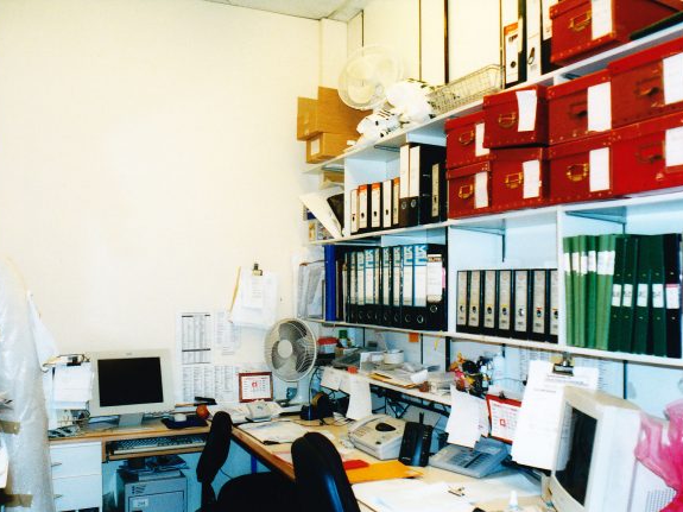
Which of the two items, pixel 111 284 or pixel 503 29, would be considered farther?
pixel 111 284

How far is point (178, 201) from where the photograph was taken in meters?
3.64

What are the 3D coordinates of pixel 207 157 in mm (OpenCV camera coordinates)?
(-778, -571, 3711)

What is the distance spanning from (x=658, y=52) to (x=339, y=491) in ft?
4.77

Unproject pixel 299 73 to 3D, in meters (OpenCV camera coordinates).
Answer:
(-0.26, -1.14, 3.98)

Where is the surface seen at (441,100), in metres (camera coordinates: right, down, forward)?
(0.41, -0.65, 2.66)

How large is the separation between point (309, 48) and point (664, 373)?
9.46 ft

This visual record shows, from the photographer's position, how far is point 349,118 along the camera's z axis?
3682mm

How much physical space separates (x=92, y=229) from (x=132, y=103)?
737mm

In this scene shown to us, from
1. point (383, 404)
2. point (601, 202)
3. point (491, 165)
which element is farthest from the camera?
point (383, 404)

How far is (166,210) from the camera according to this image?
3.61 metres

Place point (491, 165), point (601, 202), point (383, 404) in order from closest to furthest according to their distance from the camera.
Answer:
point (601, 202) → point (491, 165) → point (383, 404)

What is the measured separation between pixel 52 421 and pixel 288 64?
241cm

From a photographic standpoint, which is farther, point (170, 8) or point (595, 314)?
point (170, 8)

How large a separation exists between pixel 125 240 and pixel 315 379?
1.36 meters

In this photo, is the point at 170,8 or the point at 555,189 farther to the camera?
the point at 170,8

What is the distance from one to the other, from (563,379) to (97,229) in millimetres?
2515

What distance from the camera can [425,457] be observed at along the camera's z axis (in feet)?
8.27

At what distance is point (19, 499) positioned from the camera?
7.82 ft

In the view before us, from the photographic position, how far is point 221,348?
3.68 m

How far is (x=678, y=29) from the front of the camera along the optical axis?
1.70 meters

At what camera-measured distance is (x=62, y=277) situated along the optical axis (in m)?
3.37

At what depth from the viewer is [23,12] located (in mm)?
3330
